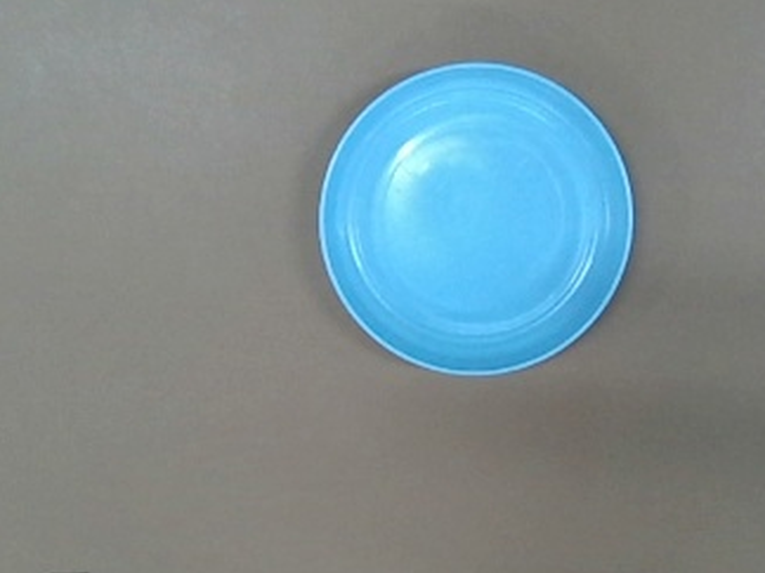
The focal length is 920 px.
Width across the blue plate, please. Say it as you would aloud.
twenty centimetres
